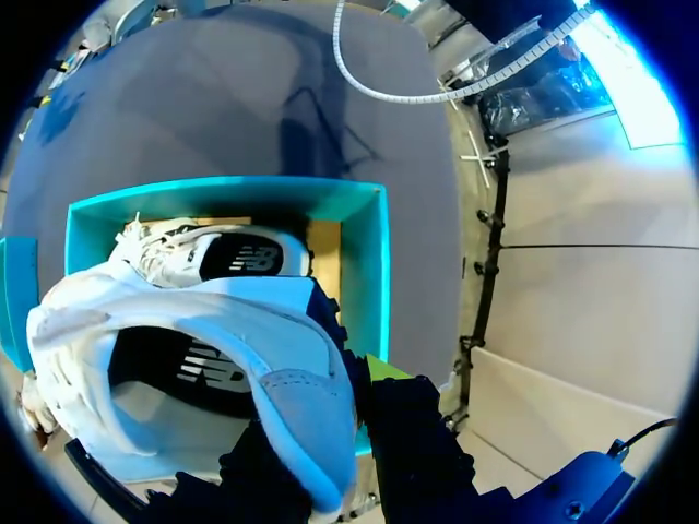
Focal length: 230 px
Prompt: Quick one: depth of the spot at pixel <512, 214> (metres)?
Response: 1.27 metres

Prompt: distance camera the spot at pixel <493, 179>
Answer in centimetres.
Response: 146 centimetres

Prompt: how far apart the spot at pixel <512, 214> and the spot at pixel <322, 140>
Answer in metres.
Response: 1.52 metres

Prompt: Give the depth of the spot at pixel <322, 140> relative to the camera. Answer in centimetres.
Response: 33 centimetres

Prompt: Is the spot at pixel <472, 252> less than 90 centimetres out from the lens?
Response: No

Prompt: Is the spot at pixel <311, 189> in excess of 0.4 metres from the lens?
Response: No

